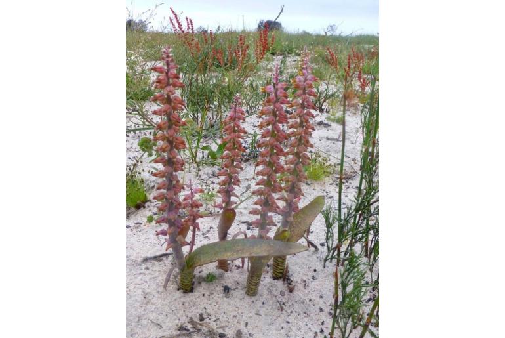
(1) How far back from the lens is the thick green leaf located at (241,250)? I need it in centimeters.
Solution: 73.3 cm
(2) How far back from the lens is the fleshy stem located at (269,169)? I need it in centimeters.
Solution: 76.1 cm
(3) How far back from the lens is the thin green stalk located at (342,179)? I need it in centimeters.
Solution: 77.5 cm
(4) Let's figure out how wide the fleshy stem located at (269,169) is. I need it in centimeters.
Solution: 3.0 cm
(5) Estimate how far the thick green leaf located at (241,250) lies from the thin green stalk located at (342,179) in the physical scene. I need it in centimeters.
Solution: 14.5 cm
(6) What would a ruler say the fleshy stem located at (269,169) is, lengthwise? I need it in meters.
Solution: 0.261 m
